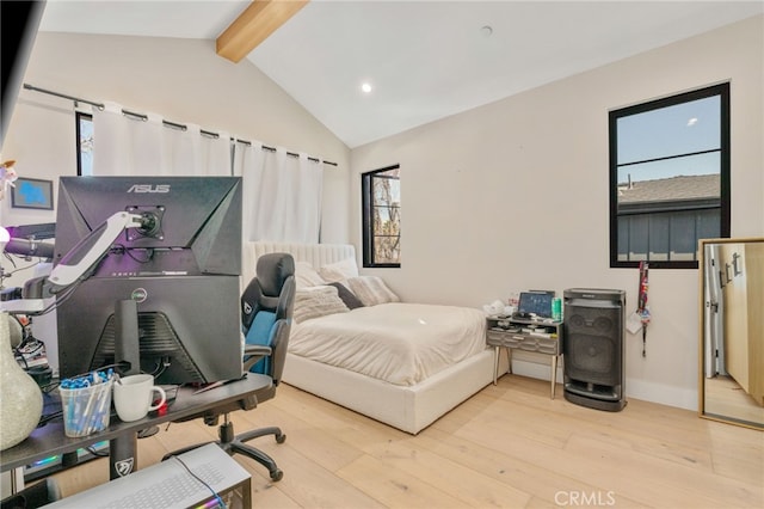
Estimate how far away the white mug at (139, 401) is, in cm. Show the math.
Endpoints: (112, 398), (166, 398)
Real size ≈ 12.5 cm
Size in pixels = 166 - 112 = 54 px
Focal length ≈ 340 px
Depth = focal length * real size / size in pixels = 340 * 12.5 / 54 = 78.7 cm
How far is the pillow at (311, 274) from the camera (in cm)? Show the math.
Endpoints: (296, 283), (325, 283)
Real size ≈ 30.9 cm
Size in pixels = 325 - 296 = 29 px
Depth = focal length * real size / size in pixels = 340 * 30.9 / 29 = 362.3 cm
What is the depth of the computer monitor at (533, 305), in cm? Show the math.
Endpoints: (517, 304), (552, 304)
Real size ≈ 30.6 cm
Size in pixels = 552 - 517 = 35 px
Depth = focal length * real size / size in pixels = 340 * 30.6 / 35 = 297.3 cm
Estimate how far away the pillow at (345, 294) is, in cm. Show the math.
Endpoints: (333, 282), (358, 308)
Real size ≈ 36.9 cm
Size in pixels = sqrt((358 - 333)^2 + (308 - 282)^2) = 36 px
Depth = focal length * real size / size in pixels = 340 * 36.9 / 36 = 348.5 cm
